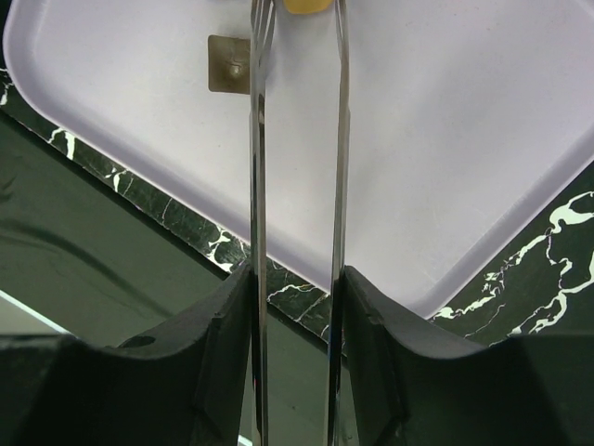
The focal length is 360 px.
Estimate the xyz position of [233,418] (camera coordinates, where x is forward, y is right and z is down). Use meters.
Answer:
(0.104, -0.019, 0.055)

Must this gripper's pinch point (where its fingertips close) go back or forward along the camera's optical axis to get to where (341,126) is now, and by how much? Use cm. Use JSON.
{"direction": "forward", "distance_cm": 6.6}

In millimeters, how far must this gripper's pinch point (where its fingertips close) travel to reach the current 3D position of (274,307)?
129

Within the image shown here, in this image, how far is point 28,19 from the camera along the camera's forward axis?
19.6 centimetres

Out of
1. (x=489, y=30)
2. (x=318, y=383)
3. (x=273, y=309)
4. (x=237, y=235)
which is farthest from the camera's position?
(x=318, y=383)

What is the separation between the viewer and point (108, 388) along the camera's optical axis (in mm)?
44

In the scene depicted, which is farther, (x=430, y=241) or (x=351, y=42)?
(x=430, y=241)

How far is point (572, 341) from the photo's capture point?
3.4 centimetres

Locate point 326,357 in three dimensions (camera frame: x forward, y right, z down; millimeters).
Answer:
(284, 20, 102)

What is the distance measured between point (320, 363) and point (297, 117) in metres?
0.188

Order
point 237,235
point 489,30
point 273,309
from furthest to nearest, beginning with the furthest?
point 273,309, point 237,235, point 489,30

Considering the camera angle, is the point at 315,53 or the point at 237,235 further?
the point at 237,235

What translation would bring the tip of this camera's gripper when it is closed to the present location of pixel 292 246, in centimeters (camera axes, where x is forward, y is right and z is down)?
(9.8, -0.4, -0.6)

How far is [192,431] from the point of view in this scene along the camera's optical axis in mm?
69

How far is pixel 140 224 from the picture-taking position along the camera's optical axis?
24.8cm

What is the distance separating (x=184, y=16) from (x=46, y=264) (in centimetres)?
19.8

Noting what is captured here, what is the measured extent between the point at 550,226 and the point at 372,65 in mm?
156

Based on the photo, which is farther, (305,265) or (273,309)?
(273,309)

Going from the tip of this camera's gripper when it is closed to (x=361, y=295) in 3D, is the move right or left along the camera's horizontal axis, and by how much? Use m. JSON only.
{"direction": "right", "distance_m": 0.020}

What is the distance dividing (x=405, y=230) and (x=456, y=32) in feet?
0.384

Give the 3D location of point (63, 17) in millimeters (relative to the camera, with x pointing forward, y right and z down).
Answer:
(199, -131, -116)

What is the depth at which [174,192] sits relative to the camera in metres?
0.229

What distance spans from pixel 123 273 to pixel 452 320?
0.243 meters

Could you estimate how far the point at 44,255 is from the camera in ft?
0.849

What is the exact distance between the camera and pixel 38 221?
24.9 cm

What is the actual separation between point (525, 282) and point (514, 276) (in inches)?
0.40

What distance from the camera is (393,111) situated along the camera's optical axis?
0.689ft
